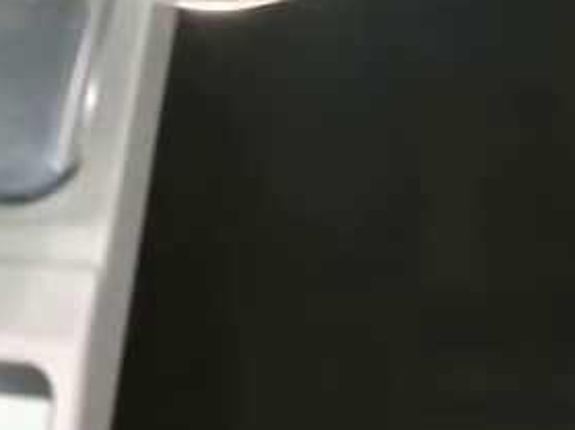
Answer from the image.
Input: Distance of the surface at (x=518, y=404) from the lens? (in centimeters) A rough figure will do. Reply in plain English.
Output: The surface at (x=518, y=404) sits 29 cm from the camera.
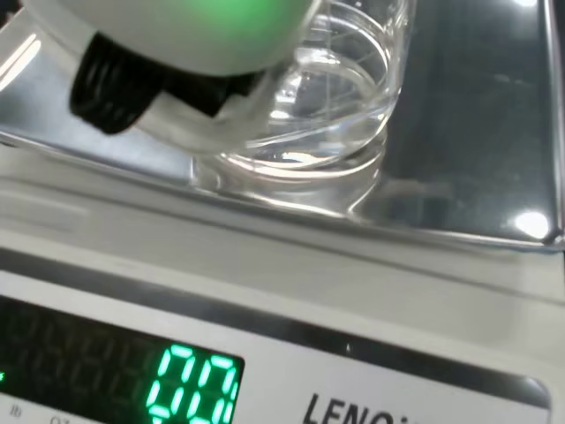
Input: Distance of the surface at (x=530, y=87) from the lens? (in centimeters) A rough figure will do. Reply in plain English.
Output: The surface at (x=530, y=87) sits 17 cm from the camera.
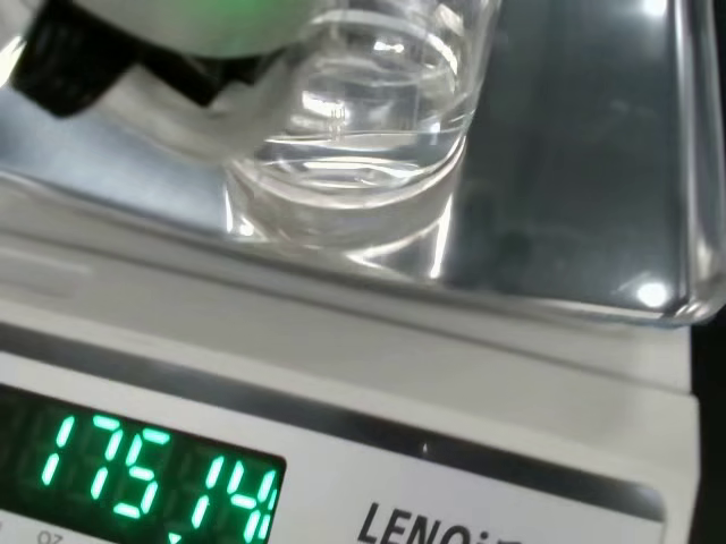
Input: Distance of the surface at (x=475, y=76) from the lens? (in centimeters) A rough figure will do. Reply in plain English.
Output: The surface at (x=475, y=76) sits 18 cm from the camera.
